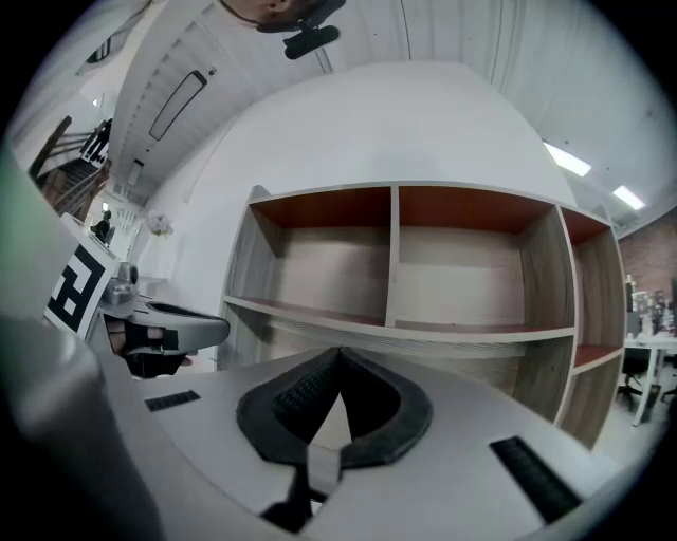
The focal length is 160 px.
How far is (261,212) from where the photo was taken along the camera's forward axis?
356 mm

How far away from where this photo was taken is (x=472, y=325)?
0.251m

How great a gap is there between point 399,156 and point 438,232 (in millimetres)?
264

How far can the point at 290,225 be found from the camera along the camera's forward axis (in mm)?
417

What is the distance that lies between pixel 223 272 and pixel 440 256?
2.178 ft

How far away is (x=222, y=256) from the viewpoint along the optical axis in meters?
0.528

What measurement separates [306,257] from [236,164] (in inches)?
31.48

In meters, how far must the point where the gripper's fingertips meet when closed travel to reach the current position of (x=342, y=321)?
0.094

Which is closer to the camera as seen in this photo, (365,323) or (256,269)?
(365,323)

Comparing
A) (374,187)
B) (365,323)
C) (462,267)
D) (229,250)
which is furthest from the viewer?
(229,250)

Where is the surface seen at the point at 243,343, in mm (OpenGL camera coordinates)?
(-224, -173, -321)

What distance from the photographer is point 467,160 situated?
32.9 cm

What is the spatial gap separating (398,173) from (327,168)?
0.224m

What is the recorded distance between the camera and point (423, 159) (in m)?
0.370

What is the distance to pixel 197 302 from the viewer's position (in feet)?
1.721

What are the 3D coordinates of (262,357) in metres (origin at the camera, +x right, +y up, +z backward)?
(-0.201, -0.229, -0.362)

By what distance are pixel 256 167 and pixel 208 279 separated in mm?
531

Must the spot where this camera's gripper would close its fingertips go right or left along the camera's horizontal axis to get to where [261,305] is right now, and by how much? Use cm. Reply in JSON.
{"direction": "left", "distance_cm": 12.0}

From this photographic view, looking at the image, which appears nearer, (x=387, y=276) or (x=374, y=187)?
(x=374, y=187)

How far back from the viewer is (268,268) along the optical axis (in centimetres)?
39.7

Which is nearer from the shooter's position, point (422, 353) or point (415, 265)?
point (422, 353)

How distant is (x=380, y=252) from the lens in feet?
1.134

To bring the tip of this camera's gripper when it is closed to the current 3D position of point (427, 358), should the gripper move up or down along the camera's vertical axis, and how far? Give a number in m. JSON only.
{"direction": "down", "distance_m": 0.114}

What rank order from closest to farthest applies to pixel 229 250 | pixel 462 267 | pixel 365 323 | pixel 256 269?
pixel 365 323
pixel 462 267
pixel 256 269
pixel 229 250

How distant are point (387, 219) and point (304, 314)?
252 millimetres

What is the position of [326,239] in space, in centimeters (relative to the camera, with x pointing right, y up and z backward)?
(-3.4, 7.6, -39.4)

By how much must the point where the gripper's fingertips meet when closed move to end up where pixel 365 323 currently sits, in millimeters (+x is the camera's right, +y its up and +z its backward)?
(39, -16, -91)
